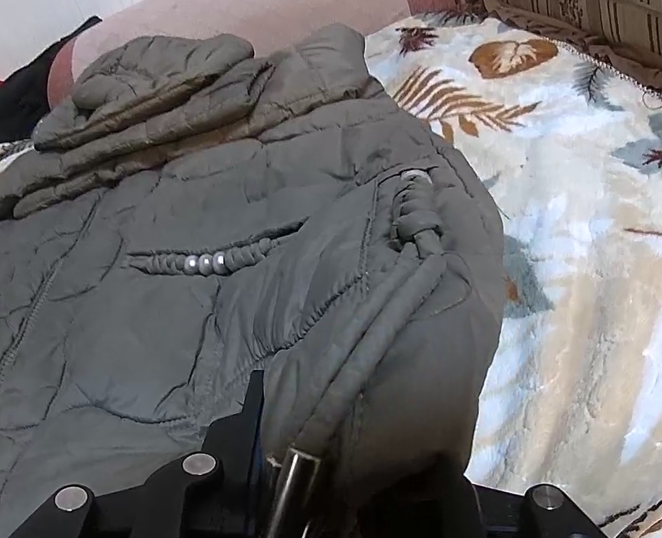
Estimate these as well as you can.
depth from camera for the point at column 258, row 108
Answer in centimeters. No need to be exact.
35 cm
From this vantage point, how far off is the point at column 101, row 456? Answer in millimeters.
133 mm
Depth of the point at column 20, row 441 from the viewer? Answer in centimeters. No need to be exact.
15 cm
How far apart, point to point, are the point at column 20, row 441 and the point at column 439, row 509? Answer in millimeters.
187 mm
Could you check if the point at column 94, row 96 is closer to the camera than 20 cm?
no
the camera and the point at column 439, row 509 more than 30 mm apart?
yes
